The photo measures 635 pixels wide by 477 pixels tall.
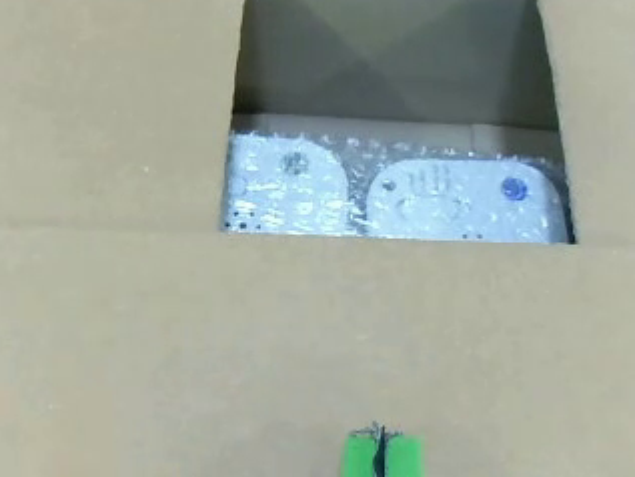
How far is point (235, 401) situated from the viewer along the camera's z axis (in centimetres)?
16.7

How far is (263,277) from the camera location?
7.25 inches

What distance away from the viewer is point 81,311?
179mm

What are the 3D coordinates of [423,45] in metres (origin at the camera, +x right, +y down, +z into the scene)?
(0.045, -0.083, 0.301)

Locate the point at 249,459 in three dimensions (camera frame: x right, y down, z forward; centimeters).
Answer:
(-1.6, 5.1, 16.1)

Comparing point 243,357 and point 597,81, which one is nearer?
point 243,357

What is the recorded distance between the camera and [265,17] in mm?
289

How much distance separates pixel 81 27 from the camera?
0.766ft

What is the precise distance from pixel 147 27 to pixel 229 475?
15.1 cm

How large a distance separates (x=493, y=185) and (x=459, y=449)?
0.11 meters

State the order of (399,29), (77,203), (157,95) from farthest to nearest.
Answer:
(399,29) > (157,95) > (77,203)

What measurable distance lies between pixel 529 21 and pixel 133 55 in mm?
160

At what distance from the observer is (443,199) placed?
0.786 feet

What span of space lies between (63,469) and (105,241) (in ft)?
0.20

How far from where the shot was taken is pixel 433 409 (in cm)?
16.7

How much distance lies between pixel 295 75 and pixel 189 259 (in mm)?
157

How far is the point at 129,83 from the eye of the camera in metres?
0.22

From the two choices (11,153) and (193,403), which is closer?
(193,403)

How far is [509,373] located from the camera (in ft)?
0.56

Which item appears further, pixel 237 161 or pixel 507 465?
pixel 237 161

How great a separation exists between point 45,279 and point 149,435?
5.2cm

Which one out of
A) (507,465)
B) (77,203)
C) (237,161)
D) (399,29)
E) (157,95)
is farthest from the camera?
(399,29)

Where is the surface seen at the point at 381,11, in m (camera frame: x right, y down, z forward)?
(0.026, -0.093, 0.286)
